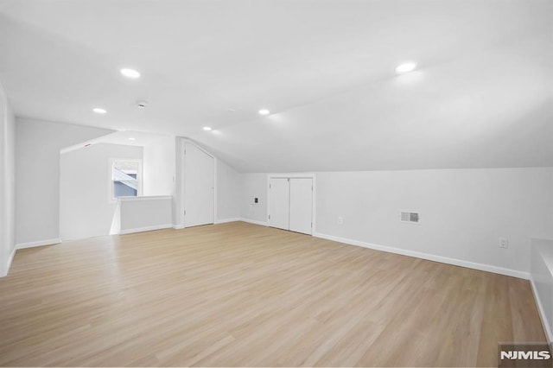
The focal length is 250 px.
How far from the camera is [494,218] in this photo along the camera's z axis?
10.7 ft

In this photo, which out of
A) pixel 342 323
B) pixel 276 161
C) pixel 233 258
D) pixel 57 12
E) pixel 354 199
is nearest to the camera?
pixel 57 12

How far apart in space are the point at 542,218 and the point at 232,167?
19.9 ft

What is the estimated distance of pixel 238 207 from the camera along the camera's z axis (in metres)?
7.32

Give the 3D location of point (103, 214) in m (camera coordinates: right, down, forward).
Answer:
(-4.94, 0.87, 7.04)

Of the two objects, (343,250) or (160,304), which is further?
(343,250)

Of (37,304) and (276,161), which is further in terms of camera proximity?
(276,161)

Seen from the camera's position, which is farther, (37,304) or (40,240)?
(40,240)

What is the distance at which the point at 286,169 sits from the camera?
5.77 meters

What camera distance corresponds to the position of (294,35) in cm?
185

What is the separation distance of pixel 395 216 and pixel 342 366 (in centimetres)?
302

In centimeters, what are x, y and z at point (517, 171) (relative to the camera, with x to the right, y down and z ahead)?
(305, -16, 313)

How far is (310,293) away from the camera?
2.66 m

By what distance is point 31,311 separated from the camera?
2.28 m

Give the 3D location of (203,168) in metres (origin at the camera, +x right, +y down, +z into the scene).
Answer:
(-1.91, -0.42, 6.46)

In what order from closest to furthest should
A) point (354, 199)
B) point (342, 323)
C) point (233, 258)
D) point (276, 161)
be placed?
point (342, 323)
point (233, 258)
point (354, 199)
point (276, 161)

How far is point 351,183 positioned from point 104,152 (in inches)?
270

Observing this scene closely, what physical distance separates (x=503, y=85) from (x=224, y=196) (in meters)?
5.99

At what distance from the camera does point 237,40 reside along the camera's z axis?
6.26 feet

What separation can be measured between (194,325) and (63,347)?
35.5 inches

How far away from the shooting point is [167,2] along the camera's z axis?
1.51m

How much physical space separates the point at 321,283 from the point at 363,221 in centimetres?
197

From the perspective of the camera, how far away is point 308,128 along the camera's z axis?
3928 mm
